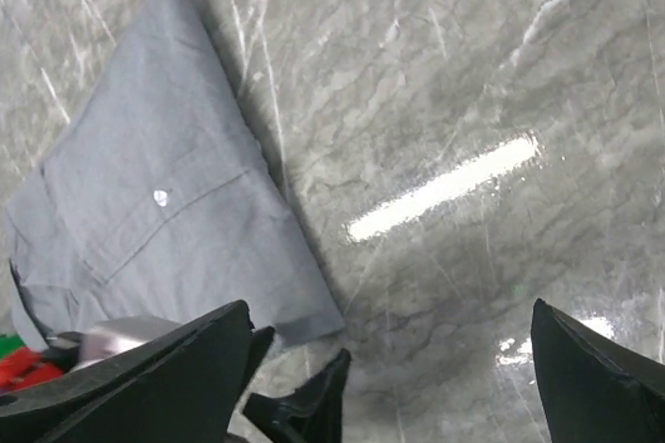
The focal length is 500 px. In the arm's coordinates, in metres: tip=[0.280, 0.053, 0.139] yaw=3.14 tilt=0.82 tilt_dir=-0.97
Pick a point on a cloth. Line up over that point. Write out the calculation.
Cloth: pixel (153, 212)
Where the gripper would land: (528, 242)
Gap right in the picture ≈ -0.269 m
Gap up in the picture ≈ 0.002 m
Picture right, in the arm's axes = (cos(yaw), sin(yaw)) = (cos(3.14), sin(3.14)) = (-1.000, 0.002)
Picture up, in the arm's axes = (-sin(yaw), cos(yaw)) = (-0.002, -1.000)
Move = gap right · picture right + gap up · picture up = -0.269 · (-1.000, 0.002) + 0.002 · (-0.002, -1.000) = (0.269, -0.003) m
New position = tip + move = (0.280, 0.053) + (0.269, -0.003) = (0.549, 0.050) m
Length of the move = √(0.269² + (-0.003)²) = 0.269 m
Lined up before the move (within 0.02 m)? 0.269 ≥ 0.02, so no
